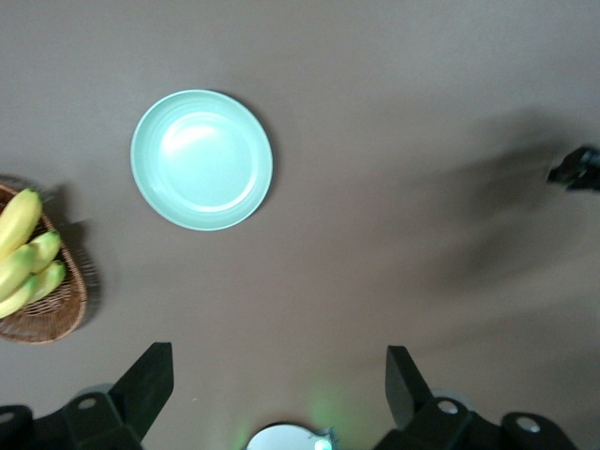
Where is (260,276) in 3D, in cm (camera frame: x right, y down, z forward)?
(-7.1, 7.8, 60.1)

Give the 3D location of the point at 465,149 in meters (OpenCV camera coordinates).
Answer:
(0.244, -0.119, 0.542)

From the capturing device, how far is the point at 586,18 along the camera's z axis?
1.606ft

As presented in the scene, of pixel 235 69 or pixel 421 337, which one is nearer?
pixel 235 69

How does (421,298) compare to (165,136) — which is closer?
(165,136)

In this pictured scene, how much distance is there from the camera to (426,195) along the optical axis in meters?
0.564

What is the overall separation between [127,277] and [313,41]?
46.4 centimetres

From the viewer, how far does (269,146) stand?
0.510 m

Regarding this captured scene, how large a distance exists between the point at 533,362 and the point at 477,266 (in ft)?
0.796

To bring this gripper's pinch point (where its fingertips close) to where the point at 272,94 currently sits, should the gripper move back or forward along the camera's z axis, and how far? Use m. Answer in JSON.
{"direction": "forward", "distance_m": 0.346}

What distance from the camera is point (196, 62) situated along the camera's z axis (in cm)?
49.6

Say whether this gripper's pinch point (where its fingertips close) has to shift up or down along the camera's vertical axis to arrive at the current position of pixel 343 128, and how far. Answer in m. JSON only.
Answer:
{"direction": "up", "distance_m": 0.208}

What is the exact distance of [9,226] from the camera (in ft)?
1.596

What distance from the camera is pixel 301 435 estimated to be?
694mm

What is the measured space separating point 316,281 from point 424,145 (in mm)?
273

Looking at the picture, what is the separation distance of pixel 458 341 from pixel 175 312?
1.655ft

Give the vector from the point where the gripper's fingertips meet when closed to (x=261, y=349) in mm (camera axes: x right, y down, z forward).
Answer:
(-64, 152, 483)

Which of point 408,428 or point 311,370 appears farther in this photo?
point 311,370

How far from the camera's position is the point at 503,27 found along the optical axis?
1.609ft

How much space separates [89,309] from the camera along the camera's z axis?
2.021 ft

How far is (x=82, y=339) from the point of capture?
0.635m

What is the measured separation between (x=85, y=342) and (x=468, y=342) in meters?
0.685

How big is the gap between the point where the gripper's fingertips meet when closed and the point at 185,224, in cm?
42.0

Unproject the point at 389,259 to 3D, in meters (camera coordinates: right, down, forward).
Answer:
(0.142, 0.050, 0.597)

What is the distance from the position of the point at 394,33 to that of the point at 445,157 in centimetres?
19.1

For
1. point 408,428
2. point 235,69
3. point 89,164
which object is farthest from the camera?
point 89,164

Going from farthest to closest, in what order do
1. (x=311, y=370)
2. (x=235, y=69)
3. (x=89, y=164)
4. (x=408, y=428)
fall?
(x=311, y=370) > (x=89, y=164) > (x=235, y=69) > (x=408, y=428)
